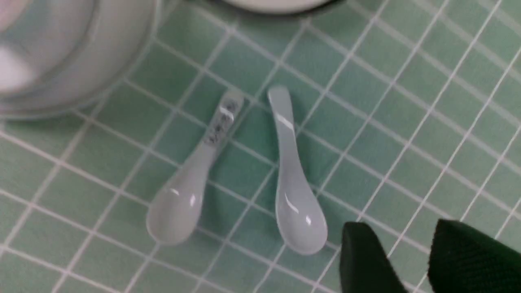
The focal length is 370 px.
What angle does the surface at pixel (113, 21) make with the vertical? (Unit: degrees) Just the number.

73

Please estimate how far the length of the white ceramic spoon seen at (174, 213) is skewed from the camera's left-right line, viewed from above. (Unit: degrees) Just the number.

62

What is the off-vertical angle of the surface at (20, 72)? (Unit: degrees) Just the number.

42

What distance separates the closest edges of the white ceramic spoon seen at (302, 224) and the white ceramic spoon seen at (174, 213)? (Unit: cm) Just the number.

2.1

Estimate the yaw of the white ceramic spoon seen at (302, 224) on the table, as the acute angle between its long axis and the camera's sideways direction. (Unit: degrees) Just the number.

77

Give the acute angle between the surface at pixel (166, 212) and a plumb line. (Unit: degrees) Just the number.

64

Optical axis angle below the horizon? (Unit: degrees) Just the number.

77

